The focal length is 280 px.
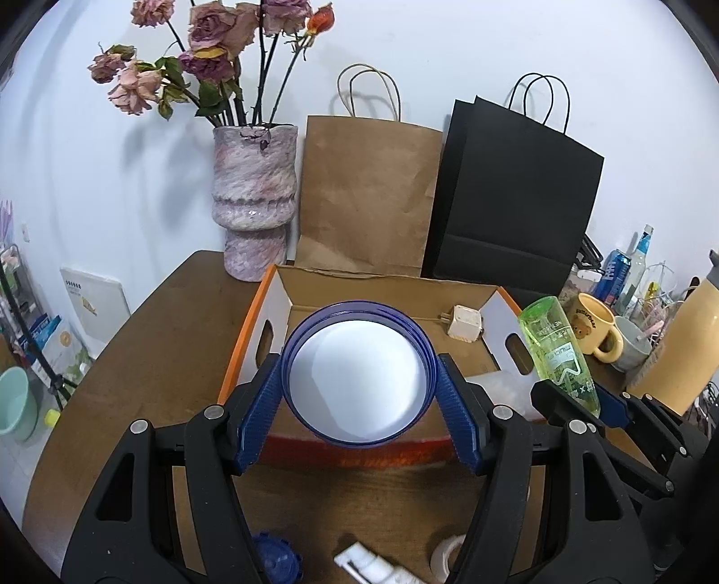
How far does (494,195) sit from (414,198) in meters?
0.12

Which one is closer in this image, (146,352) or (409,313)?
(146,352)

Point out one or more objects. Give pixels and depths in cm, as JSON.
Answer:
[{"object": "blue round lid", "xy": [357, 378], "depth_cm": 11.7}, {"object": "cardboard box", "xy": [387, 288], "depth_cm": 36.5}]

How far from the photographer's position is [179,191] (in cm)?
44.3

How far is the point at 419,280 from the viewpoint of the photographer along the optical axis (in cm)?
36.0

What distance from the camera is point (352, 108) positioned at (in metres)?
0.37

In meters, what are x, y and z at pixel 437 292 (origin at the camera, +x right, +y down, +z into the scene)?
(0.109, 0.011, 0.371)

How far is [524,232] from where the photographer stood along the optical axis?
1.145 feet

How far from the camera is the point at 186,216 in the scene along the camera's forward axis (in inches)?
18.54

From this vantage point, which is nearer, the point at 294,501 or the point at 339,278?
the point at 294,501

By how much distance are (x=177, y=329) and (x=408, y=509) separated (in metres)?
0.33

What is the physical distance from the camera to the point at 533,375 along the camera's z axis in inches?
10.34

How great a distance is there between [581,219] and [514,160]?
0.16 metres

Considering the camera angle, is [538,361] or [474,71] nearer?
[538,361]

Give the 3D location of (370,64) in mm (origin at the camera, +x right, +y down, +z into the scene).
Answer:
(20, -340, 329)

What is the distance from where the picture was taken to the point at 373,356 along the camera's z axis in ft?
0.40

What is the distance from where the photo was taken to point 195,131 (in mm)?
385

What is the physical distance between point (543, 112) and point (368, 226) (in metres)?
0.39
